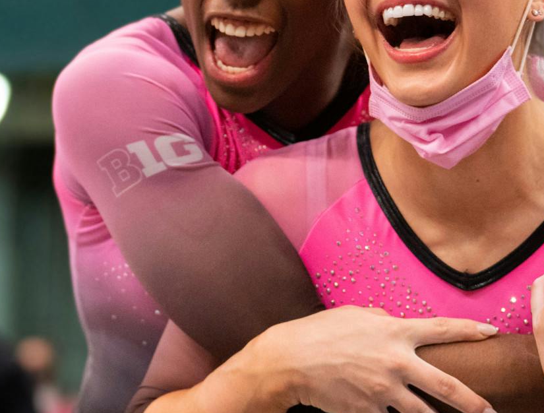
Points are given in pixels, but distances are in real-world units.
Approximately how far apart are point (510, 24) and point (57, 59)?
9.28m

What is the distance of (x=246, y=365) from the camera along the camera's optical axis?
7.60ft

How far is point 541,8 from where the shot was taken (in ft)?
8.30

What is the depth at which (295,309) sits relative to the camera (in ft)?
8.03

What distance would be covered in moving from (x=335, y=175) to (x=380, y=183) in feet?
0.26

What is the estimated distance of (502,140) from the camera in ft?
8.17

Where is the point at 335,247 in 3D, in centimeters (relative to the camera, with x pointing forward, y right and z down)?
(254, 10, 6)

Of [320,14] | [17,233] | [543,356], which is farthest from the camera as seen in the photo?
[17,233]

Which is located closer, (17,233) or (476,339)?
(476,339)

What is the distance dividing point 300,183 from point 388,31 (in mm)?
295

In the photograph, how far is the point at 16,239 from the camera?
1391 centimetres

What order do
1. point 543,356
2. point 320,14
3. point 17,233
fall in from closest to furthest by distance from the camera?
point 543,356, point 320,14, point 17,233

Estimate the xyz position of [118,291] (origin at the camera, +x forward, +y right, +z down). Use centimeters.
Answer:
(298, -29, 16)

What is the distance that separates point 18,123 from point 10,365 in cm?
818

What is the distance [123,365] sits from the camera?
3.02 m

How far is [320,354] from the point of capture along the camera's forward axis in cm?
228

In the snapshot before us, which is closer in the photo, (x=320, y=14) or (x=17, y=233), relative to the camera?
(x=320, y=14)

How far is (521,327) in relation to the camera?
2.43m

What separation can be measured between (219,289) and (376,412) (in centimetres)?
32

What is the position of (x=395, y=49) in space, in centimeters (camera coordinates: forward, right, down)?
(244, 19, -24)

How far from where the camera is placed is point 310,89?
284 centimetres

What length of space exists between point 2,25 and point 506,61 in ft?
31.1

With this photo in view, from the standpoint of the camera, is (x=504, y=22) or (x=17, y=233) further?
(x=17, y=233)
